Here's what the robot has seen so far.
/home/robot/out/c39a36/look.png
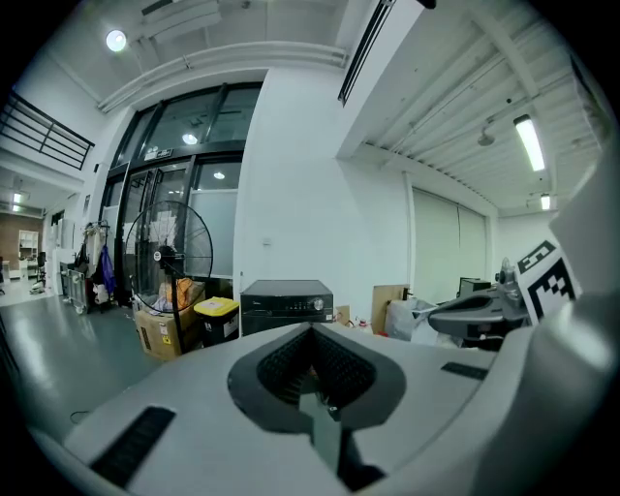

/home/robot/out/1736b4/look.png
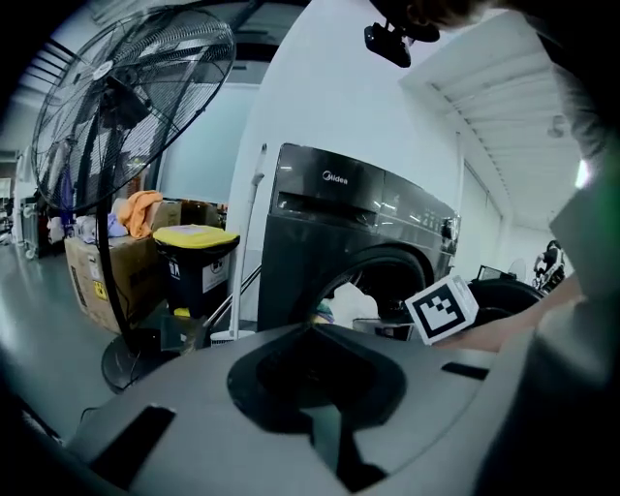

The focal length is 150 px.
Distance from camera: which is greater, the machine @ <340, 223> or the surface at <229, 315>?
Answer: surface at <229, 315>
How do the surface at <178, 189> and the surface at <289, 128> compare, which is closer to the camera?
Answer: surface at <289, 128>
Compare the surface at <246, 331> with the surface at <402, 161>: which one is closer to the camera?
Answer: surface at <246, 331>
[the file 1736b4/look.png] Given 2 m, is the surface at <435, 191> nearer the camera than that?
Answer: Yes.
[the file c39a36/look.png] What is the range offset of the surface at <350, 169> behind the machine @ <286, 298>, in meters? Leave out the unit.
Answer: 0.89
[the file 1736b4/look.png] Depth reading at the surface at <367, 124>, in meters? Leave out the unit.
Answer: 0.90
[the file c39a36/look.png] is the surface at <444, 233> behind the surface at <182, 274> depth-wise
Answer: Yes.
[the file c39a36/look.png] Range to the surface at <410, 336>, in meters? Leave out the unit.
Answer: 1.29
